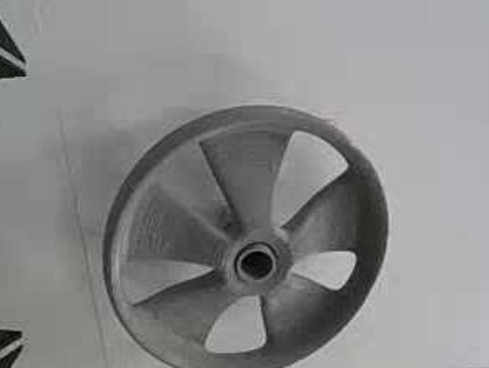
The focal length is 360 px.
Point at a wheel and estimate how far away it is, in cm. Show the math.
Location: (251, 252)
Edge pixels: (103, 242), (386, 242)
Size in the image = 386 - 103 = 283 px
Real size ≈ 27.1 cm
Depth = focal length × real size / size in the image = 360 × 27.1 / 283 = 34.5 cm
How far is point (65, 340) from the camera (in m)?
0.499
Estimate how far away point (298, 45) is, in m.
0.379
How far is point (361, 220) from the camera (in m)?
0.361
